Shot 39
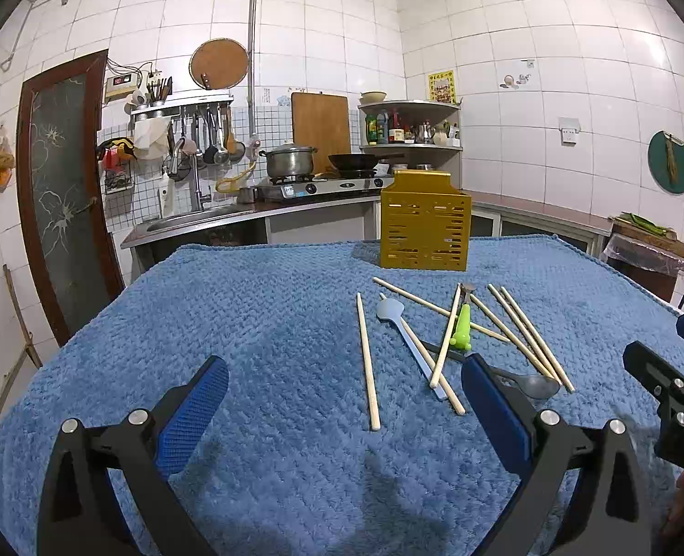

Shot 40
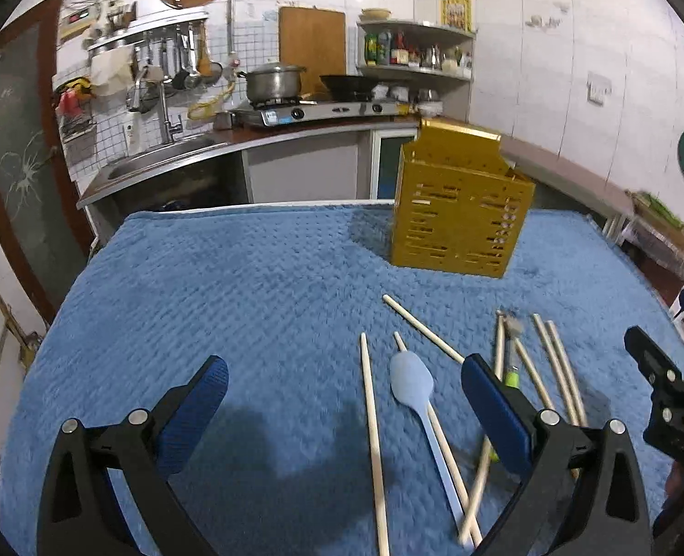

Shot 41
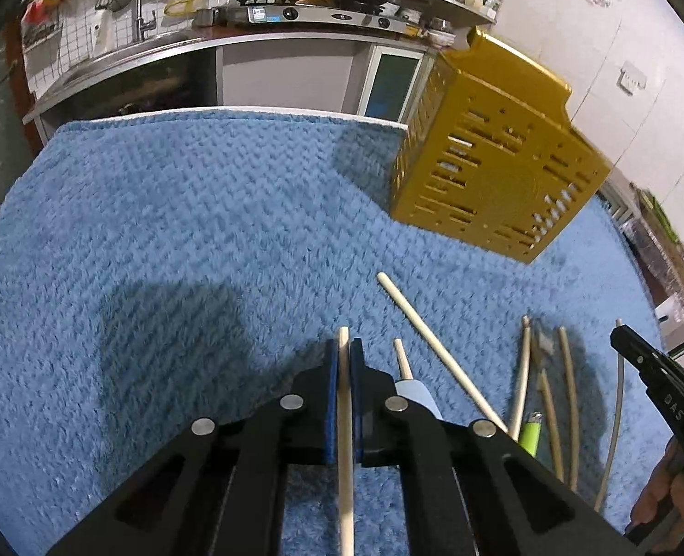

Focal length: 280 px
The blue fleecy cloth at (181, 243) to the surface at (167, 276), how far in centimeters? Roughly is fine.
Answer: 3 centimeters
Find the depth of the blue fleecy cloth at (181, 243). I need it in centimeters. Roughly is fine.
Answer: It's roughly 17 centimeters from the lens.
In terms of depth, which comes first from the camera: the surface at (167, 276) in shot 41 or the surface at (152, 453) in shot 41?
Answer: The nearer one is the surface at (152, 453) in shot 41.
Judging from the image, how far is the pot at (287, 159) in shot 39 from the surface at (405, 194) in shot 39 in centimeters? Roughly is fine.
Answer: About 104 centimeters apart.
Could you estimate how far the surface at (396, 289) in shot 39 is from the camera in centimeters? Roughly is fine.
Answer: 39 centimeters.
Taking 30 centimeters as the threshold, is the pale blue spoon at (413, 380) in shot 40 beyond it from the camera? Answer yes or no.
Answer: no
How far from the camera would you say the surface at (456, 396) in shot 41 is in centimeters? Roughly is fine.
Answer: The camera is 15 centimeters from the surface at (456, 396) in shot 41.
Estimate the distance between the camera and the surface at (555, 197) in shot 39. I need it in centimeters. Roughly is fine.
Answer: I'd say 133 centimeters.
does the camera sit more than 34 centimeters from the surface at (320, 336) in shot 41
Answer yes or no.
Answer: no
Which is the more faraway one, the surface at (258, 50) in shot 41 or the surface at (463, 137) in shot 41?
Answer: The surface at (258, 50) in shot 41 is the farther one.
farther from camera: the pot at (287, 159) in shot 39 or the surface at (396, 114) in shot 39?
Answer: The surface at (396, 114) in shot 39 is further.
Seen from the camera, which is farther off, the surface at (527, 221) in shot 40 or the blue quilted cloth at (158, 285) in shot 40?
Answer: The surface at (527, 221) in shot 40 is further away.
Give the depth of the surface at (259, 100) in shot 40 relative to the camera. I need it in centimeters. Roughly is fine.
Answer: Around 98 centimeters.
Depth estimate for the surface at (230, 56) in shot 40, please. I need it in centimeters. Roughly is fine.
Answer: Maybe 100 centimeters.
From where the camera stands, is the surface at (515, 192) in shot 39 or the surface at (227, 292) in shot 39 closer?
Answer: The surface at (227, 292) in shot 39 is closer to the camera.
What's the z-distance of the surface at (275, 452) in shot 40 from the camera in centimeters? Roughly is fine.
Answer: I'd say 17 centimeters.
